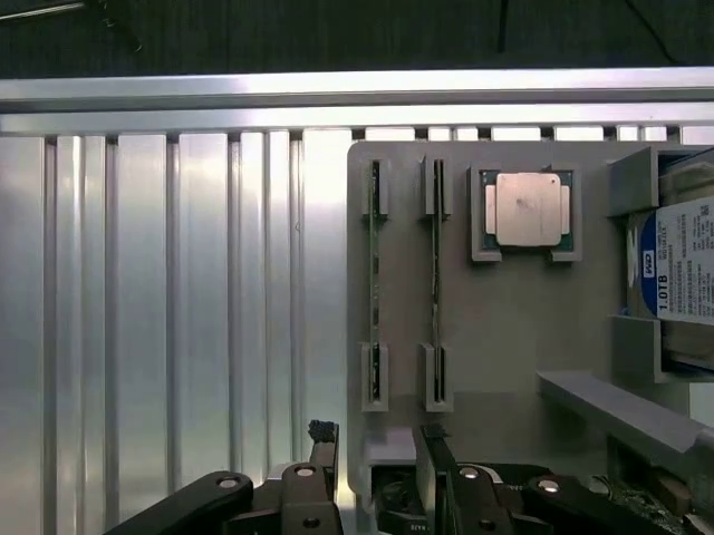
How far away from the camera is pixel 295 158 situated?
0.923 feet

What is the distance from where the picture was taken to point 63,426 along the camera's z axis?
275 millimetres

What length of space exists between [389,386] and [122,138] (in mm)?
230

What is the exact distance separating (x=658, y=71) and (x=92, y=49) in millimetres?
1315

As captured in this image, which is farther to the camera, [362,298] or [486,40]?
[486,40]

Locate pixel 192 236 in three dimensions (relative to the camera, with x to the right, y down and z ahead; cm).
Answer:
(-10.4, -2.3, 27.8)

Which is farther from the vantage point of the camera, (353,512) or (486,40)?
(486,40)

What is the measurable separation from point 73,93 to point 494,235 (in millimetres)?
279

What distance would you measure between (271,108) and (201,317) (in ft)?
0.460

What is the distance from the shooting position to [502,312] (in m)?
0.266

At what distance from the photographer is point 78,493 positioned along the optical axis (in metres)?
0.274

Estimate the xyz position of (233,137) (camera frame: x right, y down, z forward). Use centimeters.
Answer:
(-7.9, -8.7, 28.3)

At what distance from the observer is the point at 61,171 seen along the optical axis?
0.279 meters

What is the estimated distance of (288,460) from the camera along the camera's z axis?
272mm

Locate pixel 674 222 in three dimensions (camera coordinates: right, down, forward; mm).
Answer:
(161, -26, 220)

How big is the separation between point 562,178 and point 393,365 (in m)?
0.149

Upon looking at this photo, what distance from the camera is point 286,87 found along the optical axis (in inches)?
11.00

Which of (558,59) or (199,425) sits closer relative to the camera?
(199,425)

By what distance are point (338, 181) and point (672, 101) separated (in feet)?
0.723

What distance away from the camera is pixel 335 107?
0.921 feet

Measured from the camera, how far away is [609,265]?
26.6 cm
